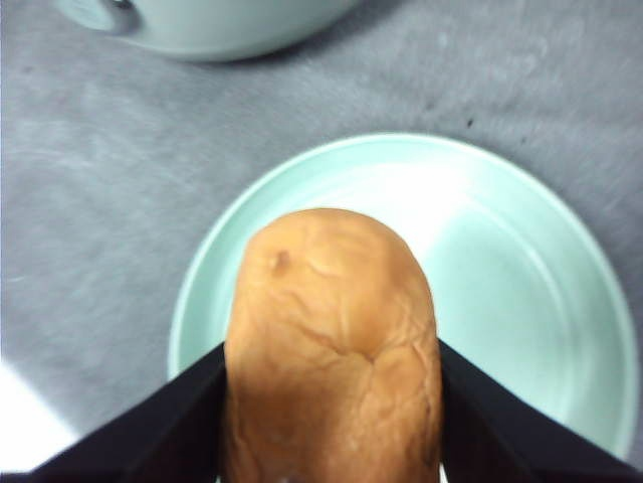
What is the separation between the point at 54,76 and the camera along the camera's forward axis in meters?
0.31

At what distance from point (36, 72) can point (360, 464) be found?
349 mm

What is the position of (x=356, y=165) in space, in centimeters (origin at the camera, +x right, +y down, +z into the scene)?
(1.3, -3.8, 23.4)

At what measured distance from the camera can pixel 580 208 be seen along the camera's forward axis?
0.22 m

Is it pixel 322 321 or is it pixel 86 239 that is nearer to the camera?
pixel 322 321

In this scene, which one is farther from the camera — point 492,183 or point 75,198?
point 75,198

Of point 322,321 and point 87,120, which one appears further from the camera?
point 87,120

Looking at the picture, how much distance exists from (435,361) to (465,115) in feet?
0.60

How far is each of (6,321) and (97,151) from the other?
116mm

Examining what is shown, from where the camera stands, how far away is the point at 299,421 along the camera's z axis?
8.4 centimetres

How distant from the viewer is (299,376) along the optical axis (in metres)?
0.09

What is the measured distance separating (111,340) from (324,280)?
211mm

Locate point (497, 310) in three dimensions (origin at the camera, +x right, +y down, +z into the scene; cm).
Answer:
(7.8, 3.2, 21.1)

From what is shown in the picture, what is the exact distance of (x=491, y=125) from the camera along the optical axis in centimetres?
24.0

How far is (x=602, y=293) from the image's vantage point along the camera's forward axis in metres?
0.19

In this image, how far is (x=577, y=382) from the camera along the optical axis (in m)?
0.20

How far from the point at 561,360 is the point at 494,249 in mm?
56

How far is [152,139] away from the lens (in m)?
0.28

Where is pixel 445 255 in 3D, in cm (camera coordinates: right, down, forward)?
(5.6, 0.7, 22.2)

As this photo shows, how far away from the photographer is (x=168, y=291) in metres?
0.26

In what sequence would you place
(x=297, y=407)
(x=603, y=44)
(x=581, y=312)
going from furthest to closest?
(x=603, y=44)
(x=581, y=312)
(x=297, y=407)

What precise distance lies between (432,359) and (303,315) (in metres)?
0.03

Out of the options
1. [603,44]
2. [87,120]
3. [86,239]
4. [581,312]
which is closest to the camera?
[581,312]
